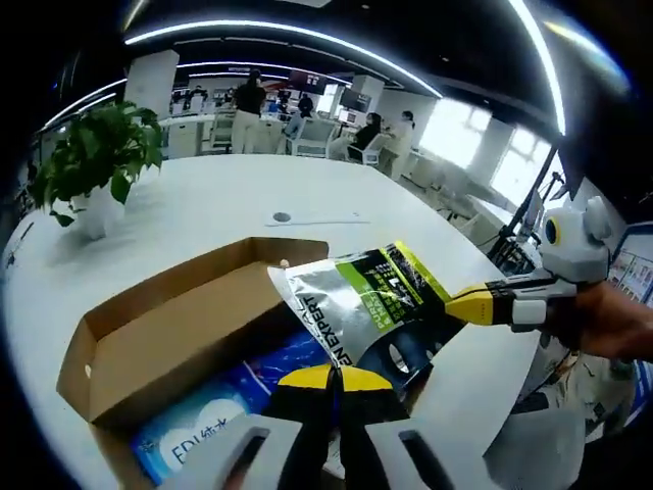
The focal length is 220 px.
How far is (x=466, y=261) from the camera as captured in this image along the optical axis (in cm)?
58.6

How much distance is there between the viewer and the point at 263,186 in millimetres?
581

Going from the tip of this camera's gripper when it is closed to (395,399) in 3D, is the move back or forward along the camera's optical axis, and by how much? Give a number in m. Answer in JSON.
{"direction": "back", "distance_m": 0.052}

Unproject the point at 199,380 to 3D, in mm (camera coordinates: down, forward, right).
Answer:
(104, 148, -126)

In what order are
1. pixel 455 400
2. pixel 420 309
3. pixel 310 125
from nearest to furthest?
pixel 420 309 < pixel 455 400 < pixel 310 125

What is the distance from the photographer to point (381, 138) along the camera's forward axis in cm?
251.5

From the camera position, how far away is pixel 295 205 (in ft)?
1.754

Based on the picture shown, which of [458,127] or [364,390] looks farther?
[458,127]

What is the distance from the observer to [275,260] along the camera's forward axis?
296 millimetres

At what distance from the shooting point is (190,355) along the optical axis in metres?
0.128

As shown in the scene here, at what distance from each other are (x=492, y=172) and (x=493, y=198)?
0.567 m

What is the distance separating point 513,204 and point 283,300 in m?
4.619

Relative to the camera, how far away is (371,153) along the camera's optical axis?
2.679 metres

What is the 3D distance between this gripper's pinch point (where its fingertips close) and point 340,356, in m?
0.007

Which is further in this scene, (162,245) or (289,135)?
(289,135)

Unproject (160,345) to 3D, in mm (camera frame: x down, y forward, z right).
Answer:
(73, 139, -162)

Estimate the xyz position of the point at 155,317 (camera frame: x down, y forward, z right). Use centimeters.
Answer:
(6.1, 18.4, -21.6)

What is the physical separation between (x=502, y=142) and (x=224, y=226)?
4925 mm

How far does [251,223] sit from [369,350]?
0.389m

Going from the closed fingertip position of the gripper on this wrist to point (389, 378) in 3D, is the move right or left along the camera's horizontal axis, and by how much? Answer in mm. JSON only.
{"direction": "right", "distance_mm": 39}

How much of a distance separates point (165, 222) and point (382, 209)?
615 millimetres

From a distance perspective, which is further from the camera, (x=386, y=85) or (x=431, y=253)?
(x=386, y=85)

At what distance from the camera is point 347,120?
2.965 meters

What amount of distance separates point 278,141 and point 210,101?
9.418ft

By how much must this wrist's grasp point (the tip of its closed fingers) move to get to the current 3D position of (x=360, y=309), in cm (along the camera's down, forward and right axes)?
(-2.0, 2.4, 1.9)

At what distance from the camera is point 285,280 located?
0.137 m

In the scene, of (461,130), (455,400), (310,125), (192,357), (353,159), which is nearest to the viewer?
(192,357)
